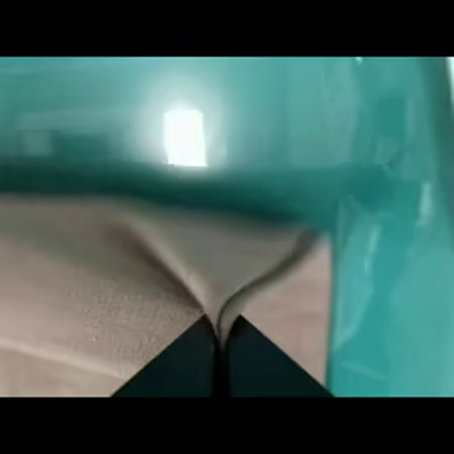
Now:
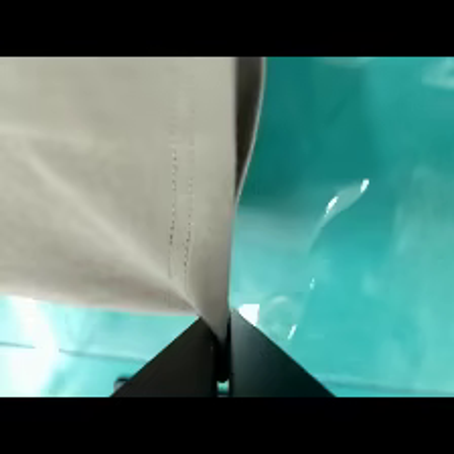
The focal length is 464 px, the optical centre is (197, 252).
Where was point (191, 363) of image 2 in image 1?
on the gripper
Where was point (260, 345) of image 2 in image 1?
on the gripper
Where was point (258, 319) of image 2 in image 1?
out of view
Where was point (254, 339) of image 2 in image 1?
on the gripper
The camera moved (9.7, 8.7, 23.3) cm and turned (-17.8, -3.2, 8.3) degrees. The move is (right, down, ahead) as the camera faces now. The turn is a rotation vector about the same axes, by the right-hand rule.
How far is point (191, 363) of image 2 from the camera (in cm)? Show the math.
Match in image 1: it moves with the camera, so can't triangulate
Depth ≈ 12.0 cm
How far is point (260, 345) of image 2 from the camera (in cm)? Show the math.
Match in image 1: it moves with the camera, so can't triangulate
Depth ≈ 13.4 cm
